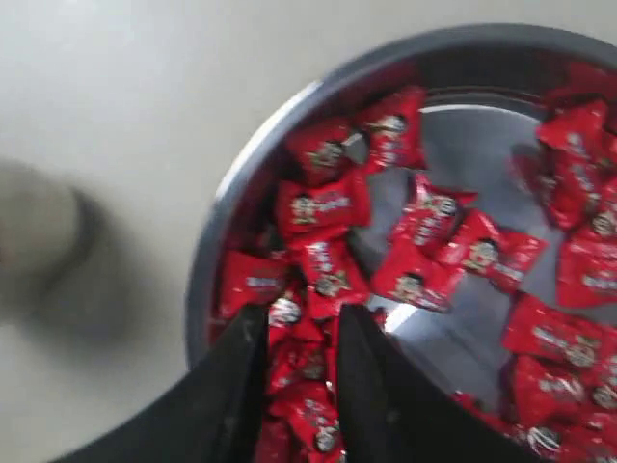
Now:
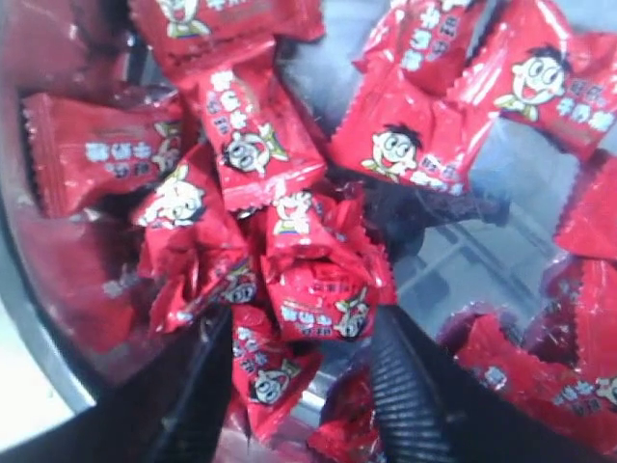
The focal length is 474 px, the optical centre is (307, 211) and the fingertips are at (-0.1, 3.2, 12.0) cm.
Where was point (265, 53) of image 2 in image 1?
[341, 233]
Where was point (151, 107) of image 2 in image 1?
[277, 259]
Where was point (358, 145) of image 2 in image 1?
[389, 282]
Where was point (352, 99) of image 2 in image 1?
[386, 258]
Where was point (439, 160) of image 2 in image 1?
[434, 293]
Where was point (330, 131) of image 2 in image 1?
[373, 275]
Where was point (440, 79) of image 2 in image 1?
[433, 251]
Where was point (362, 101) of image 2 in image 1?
[391, 259]
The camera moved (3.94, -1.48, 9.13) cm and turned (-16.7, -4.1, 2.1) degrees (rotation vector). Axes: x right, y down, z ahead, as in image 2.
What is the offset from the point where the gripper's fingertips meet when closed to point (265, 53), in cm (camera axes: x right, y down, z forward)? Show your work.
Match in image 1: (341, 233)
Lens distortion: small
Corrected for the turn = (341, 233) rotated by (16.7, 4.1, -2.1) degrees = (375, 90)
Shift in x = 375 − 265 = 110 px
Pixels from centre = 375 − 307 = 68 px
Depth = (focal length × move right − pixels from centre × move ahead) / shift = (474 × 3.94 − 68 × 9.13) / 110 = (1867.56 − 620.84) / 110 = 1246.72 / 110 = 11.3 cm
Right of the camera = (x − centre x) × depth / focal length = (265 − 307) × 11.3 / 474 = -1.0 cm
Down from the camera = (y − centre y) × depth / focal length = (53 − 211) × 11.3 / 474 = -3.8 cm
From the fingertips = (right, down, depth) − fingertips = (-1.0, -3.8, 11.3) − (-0.1, 3.2, 12.0) = (-0.9, -7.0, -0.7) cm
Would closing now pinch that exact spot? no
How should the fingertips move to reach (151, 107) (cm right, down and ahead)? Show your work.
Match in image 1: (277, 259)
Lens distortion: small
Corrected for the turn = (277, 259) rotated by (16.7, 4.1, -2.1) degrees = (310, 120)
Shift in x = 310 − 151 = 159 px
Pixels from centre = 310 − 307 = 3 px
Depth = (focal length × move right − pixels from centre × move ahead) / shift = (474 × 3.94 − 3 × 9.13) / 159 = (1867.56 − 27.39) / 159 = 1840.17 / 159 = 11.6 cm
Right of the camera = (x − centre x) × depth / focal length = (151 − 307) × 11.6 / 474 = -3.8 cm
Down from the camera = (y − centre y) × depth / focal length = (107 − 211) × 11.6 / 474 = -2.5 cm
From the fingertips = (right, down, depth) − fingertips = (-3.8, -2.5, 11.6) − (-0.1, 3.2, 12.0) = (-3.7, -5.7, -0.4) cm
Would closing now pinch that exact spot? no
